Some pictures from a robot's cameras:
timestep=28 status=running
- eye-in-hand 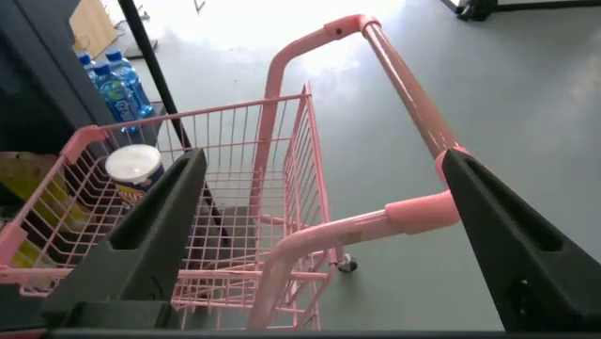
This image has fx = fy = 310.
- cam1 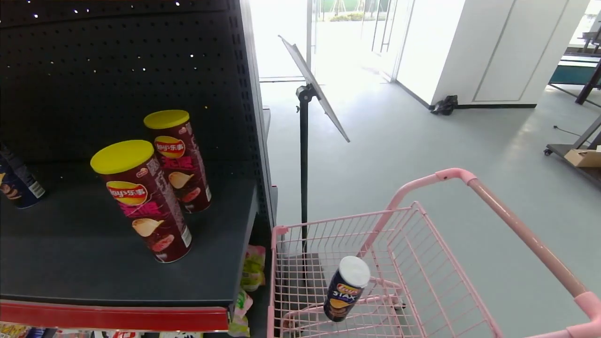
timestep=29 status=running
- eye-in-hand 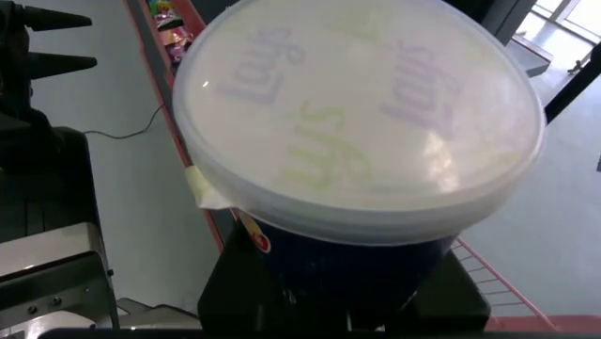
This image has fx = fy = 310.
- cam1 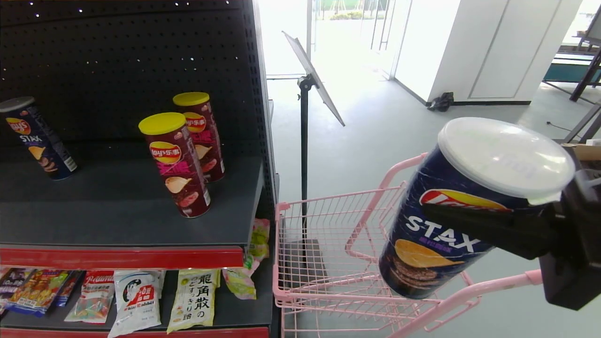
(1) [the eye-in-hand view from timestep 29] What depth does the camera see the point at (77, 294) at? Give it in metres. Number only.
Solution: 0.40
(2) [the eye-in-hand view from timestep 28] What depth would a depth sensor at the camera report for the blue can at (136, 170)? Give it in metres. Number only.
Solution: 0.40
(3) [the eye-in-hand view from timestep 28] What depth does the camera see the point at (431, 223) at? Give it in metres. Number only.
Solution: 0.24
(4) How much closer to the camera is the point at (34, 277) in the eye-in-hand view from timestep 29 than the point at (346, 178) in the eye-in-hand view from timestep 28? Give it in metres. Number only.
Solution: 1.09
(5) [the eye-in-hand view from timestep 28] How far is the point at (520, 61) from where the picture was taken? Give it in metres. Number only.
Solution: 2.10
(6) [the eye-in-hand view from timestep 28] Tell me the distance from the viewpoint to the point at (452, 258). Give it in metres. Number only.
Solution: 1.15
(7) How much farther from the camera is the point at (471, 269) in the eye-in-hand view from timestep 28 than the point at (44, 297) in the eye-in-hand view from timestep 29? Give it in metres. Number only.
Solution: 0.73
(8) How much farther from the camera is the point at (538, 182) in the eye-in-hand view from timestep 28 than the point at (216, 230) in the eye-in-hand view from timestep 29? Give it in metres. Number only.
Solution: 0.24
